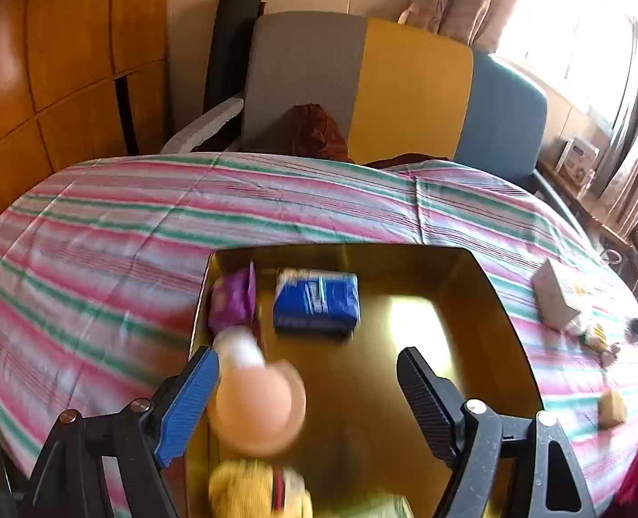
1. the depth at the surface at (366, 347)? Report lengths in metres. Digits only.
0.250
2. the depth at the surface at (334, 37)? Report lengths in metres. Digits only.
0.700
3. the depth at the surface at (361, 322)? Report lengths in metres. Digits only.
0.268
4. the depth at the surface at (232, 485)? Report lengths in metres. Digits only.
0.113
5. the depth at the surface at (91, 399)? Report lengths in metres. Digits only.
0.167
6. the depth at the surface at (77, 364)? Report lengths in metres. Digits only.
0.185
